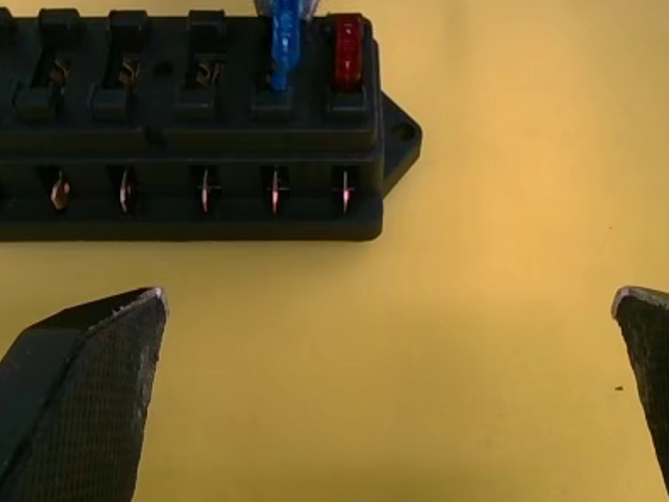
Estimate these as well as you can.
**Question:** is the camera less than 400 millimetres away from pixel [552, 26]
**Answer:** Yep.

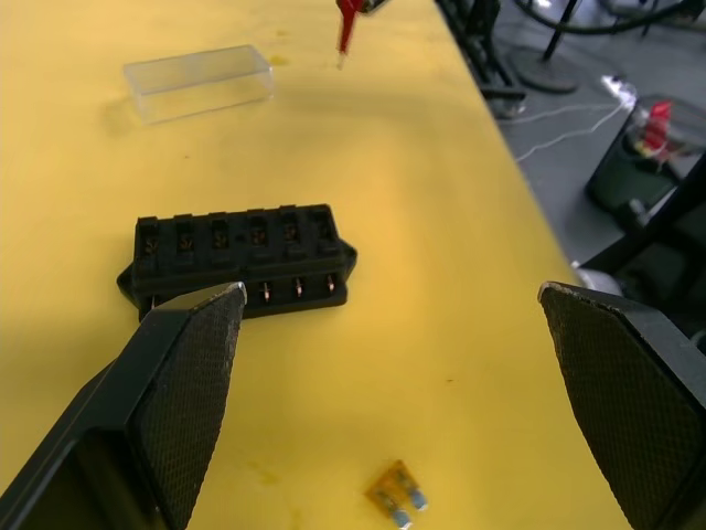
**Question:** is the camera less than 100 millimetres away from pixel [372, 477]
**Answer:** Nope.

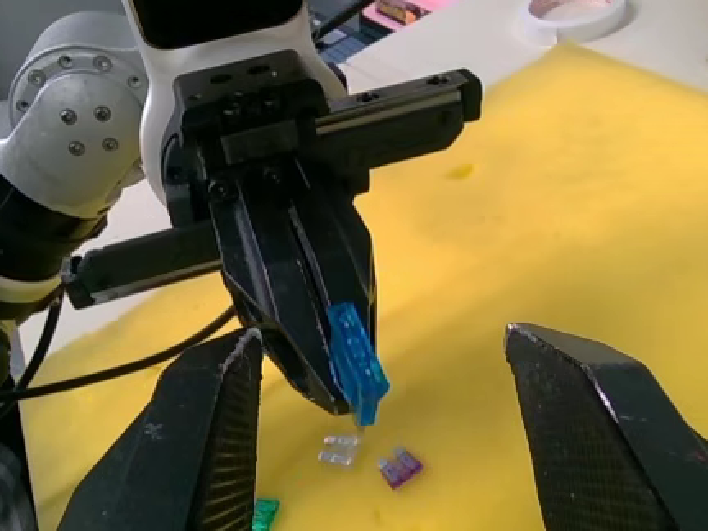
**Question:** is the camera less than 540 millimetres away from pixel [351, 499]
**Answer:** Yep.

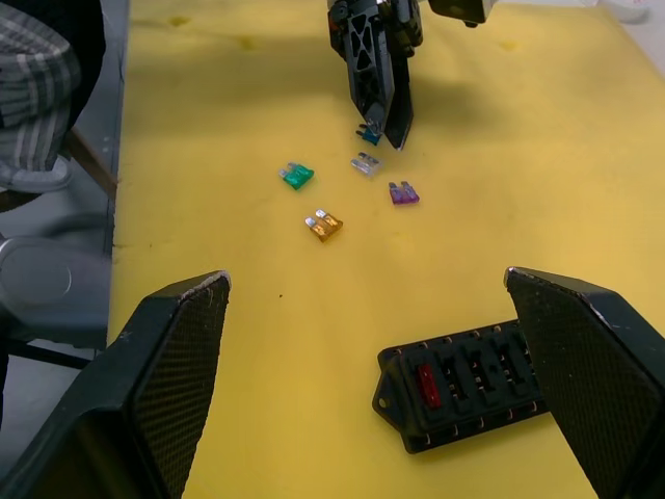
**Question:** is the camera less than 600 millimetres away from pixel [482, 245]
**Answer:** Yep.

